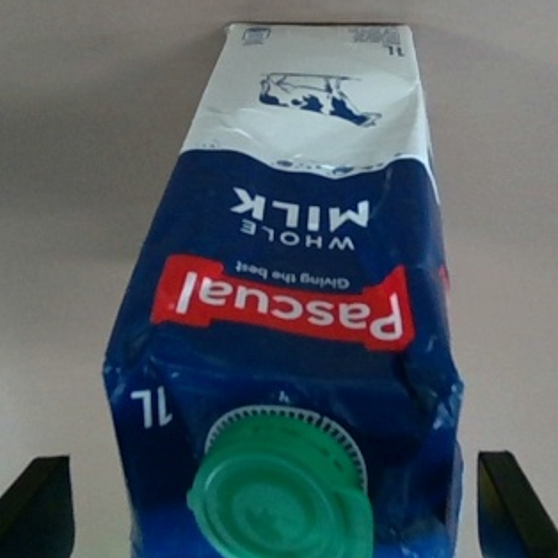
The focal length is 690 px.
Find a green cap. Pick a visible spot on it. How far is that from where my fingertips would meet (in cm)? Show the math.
Where the fingertips would meet: pixel (275, 464), depth ≈ 16.4 cm
Green cap: pixel (283, 505), depth ≈ 12.0 cm
Forward = object depth − fingertip depth = 12.0 − 16.4 = -4.4 cm
Right of the fingertips ≈ 0.4 cm
Down from the fingertips ≈ -0.9 cm
Distance = √(forward² + right² + down²) = √((-4.4)² + 0.4² + (-0.9)²) = 4.5 cm
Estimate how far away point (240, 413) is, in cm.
12.4
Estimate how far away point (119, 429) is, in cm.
12.9
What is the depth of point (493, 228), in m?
0.327
